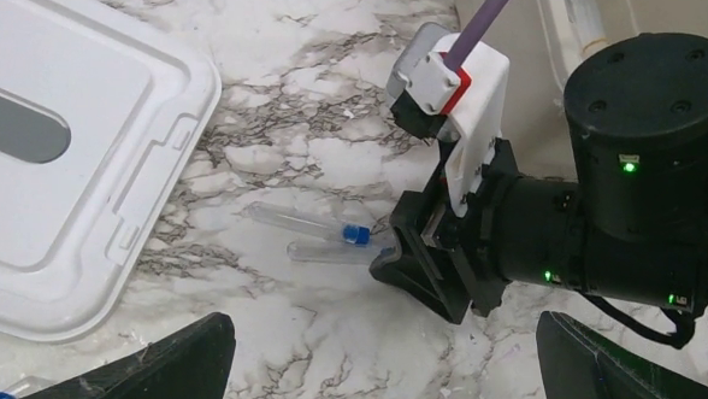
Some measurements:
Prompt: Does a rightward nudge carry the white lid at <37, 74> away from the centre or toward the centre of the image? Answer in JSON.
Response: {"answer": "toward the centre"}

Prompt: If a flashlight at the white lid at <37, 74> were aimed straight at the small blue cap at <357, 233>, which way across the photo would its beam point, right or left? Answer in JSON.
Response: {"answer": "right"}

